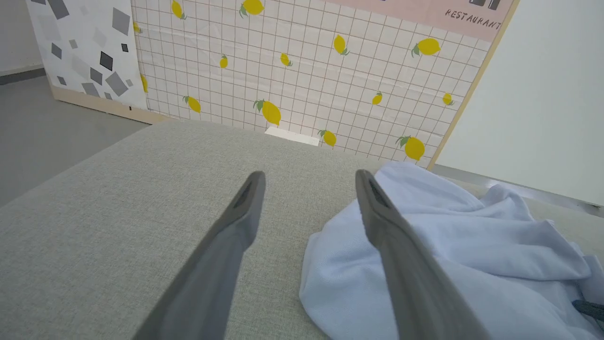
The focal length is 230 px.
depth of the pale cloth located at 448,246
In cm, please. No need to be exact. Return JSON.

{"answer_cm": 25}

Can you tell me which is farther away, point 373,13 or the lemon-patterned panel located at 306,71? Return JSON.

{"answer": "lemon-patterned panel located at 306,71"}

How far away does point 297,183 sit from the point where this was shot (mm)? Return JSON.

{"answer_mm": 324}

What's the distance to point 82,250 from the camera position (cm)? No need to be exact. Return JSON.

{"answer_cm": 20}

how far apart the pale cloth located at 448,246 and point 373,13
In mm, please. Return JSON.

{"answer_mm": 735}

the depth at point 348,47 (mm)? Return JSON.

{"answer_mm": 782}

